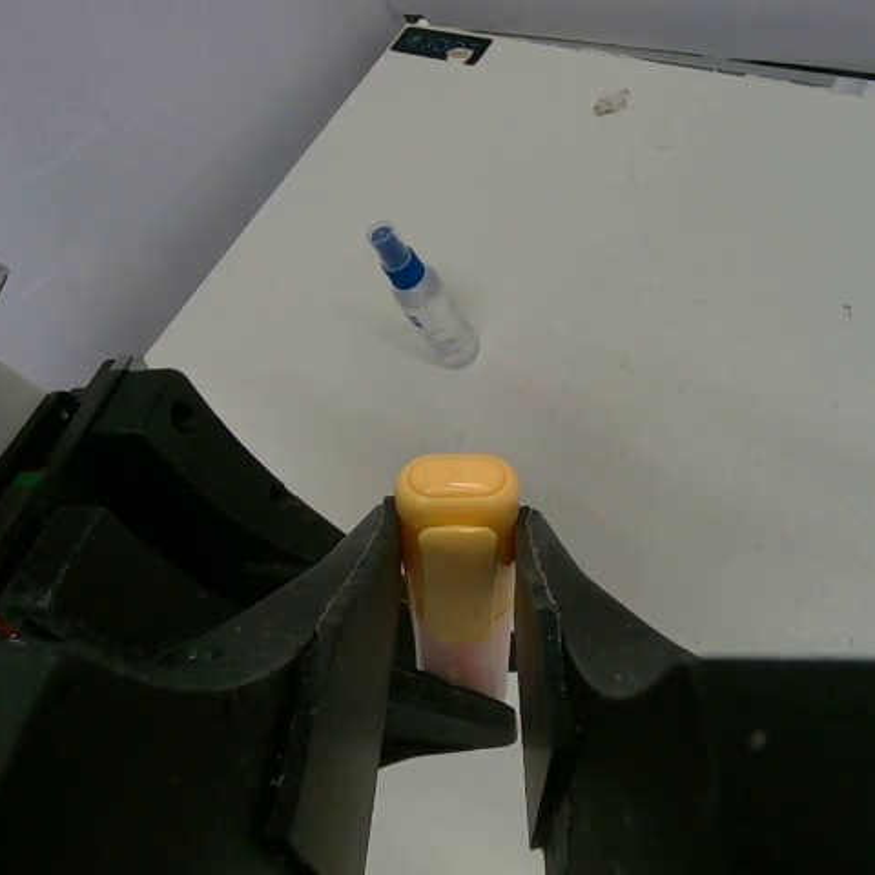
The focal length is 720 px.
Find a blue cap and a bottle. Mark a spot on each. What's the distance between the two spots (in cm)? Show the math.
Blue cap: pixel (401, 263), depth ≈ 43.0 cm
Bottle: pixel (429, 308), depth ≈ 46.5 cm
Difference in the image plane ≈ 2.5 cm
Depth difference = 46.5 - 43.0 = 3.5 cm
Distance = √(difference in the image plane² + depth difference²) = √(2.5² + 3.5²) = 4.3 cm
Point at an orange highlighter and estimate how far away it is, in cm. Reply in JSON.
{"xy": [458, 502], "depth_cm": 13.0}
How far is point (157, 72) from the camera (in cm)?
59.4
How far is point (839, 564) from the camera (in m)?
0.38
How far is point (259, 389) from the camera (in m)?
0.56
